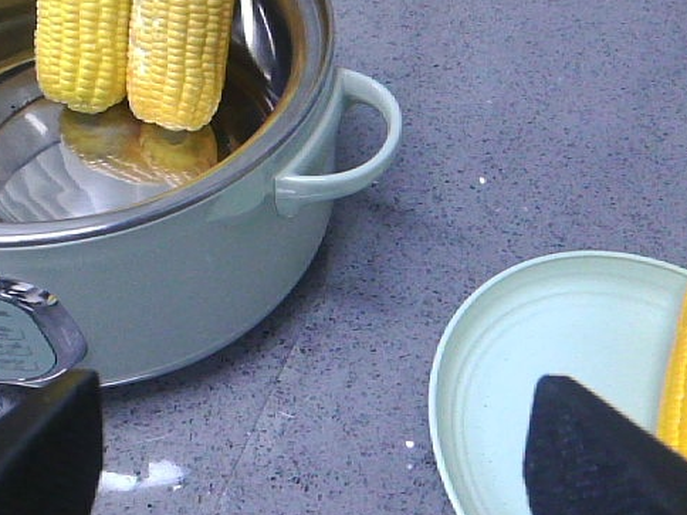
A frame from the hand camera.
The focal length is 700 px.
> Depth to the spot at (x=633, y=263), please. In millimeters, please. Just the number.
383
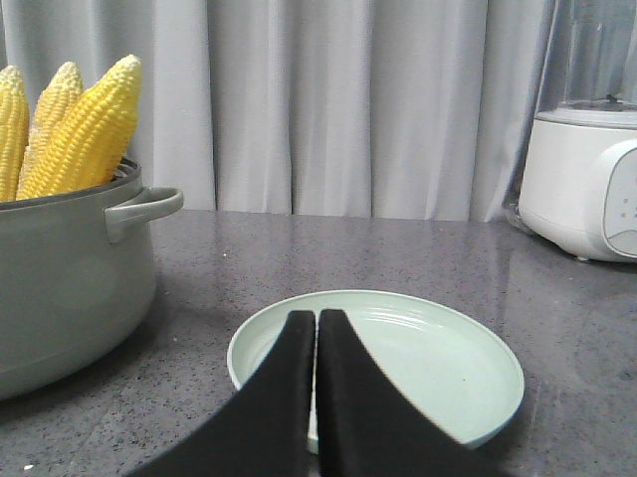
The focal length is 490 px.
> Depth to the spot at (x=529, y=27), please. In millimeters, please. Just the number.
702
